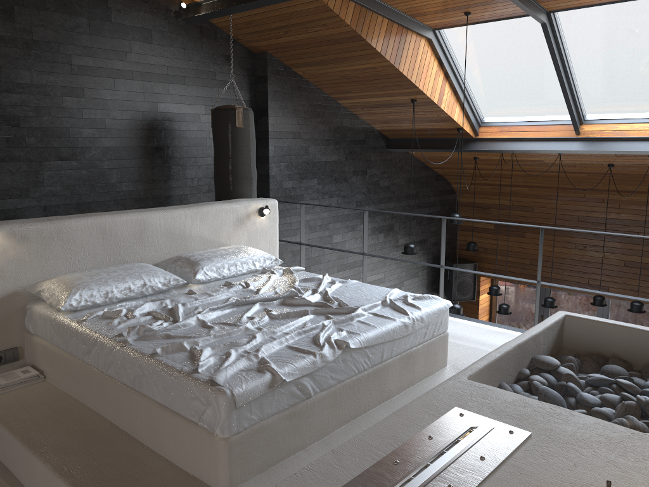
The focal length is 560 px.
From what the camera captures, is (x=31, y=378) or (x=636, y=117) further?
(x=636, y=117)

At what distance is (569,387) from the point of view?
2.77m

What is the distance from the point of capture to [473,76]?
691 cm

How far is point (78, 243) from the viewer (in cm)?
370

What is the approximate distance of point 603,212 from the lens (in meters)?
8.60

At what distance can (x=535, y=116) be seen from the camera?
277 inches

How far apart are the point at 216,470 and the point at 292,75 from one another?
538 centimetres

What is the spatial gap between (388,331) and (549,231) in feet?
23.2

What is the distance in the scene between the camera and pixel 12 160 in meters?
4.69

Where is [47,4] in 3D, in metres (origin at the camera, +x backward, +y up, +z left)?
(-4.76, 2.02, 2.35)

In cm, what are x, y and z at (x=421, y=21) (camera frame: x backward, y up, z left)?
(-617, 242, -106)

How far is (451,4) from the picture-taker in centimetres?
557

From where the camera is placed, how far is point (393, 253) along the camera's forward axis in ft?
29.1

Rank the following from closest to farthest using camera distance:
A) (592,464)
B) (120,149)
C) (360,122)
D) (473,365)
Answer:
(592,464), (473,365), (120,149), (360,122)

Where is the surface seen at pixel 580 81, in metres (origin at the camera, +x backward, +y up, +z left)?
(-6.26, 1.79, -2.85)

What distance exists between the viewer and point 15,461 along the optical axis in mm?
2701

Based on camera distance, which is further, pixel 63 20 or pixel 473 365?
pixel 63 20

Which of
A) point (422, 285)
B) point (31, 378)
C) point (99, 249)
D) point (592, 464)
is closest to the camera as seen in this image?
point (592, 464)

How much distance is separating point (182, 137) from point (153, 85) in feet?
1.97

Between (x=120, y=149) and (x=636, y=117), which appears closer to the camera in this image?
(x=120, y=149)

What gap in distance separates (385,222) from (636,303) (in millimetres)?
3520

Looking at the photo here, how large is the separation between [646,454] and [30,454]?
8.24ft

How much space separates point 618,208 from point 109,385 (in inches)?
312
